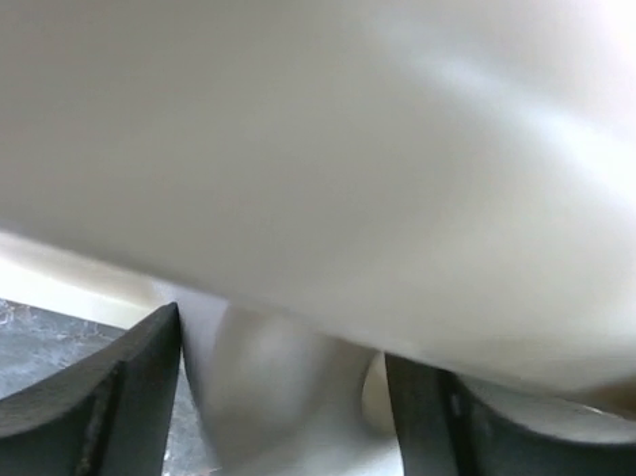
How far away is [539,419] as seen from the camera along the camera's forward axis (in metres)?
0.073

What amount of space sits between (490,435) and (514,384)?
1.5 centimetres

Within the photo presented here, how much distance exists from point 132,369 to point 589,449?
0.261 feet

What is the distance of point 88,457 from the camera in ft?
0.260

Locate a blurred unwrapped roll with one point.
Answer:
(282, 468)

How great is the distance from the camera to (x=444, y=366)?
0.090 metres

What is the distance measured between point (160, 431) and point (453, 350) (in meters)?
0.075

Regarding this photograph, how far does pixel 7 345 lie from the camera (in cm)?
20.6

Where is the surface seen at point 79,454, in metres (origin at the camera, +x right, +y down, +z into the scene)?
(-0.035, 0.032, 0.076)

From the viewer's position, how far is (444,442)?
0.315ft

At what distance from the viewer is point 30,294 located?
0.210 m

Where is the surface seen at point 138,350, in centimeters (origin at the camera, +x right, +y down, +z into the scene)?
(-3.7, 2.3, 10.8)

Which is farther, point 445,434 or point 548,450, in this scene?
point 445,434

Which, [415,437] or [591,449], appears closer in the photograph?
[591,449]

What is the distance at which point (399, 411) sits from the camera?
132 millimetres

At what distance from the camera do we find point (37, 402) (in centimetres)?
8.0
